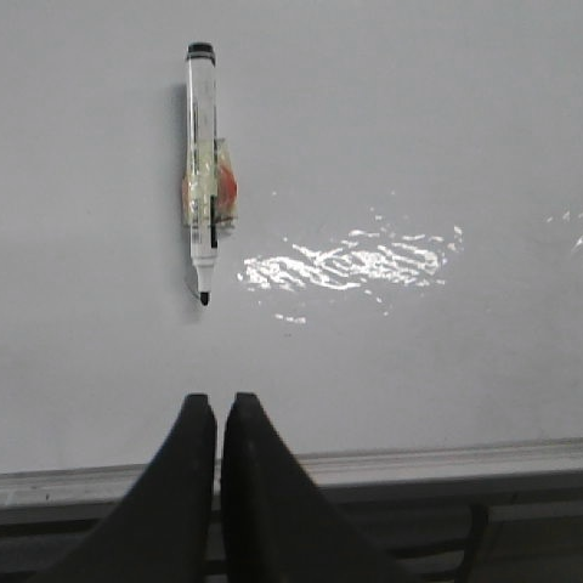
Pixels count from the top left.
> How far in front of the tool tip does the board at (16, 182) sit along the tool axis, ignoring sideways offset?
22.7 cm
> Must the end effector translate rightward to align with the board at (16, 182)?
no
